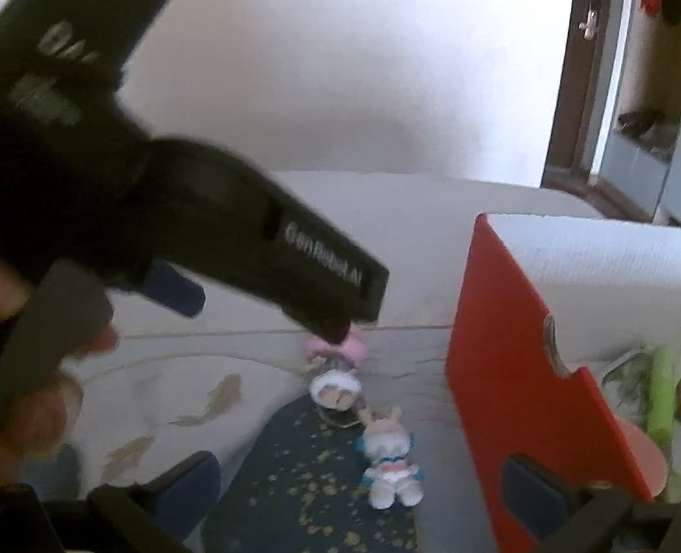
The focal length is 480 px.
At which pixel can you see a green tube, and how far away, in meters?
(665,389), 0.226 meters

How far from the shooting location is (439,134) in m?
1.165

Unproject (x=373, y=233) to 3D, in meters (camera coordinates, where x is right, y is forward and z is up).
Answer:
(0.030, 0.433, 0.039)

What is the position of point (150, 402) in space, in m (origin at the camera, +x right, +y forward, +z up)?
(-0.112, 0.259, -0.070)

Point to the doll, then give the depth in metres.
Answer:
(338, 380), 0.248 metres

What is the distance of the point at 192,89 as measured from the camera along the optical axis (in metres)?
1.053

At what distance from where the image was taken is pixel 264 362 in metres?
0.291

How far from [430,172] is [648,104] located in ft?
6.937

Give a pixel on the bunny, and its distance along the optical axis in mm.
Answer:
(390, 466), 209 mm

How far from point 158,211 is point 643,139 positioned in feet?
9.365

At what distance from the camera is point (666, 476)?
186 millimetres

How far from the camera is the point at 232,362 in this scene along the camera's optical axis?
0.953ft

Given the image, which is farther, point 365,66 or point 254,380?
point 365,66

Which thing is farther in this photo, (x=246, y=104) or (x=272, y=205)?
(x=246, y=104)

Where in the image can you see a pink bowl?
[646, 461]

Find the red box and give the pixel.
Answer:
(516, 383)

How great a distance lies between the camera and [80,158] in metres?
0.086

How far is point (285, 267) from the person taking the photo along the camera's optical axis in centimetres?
11.5

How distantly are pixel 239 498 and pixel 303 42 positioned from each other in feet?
3.412

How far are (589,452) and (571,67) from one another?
2.963m

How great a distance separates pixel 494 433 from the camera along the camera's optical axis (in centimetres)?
20.4

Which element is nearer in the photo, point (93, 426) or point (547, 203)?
point (93, 426)
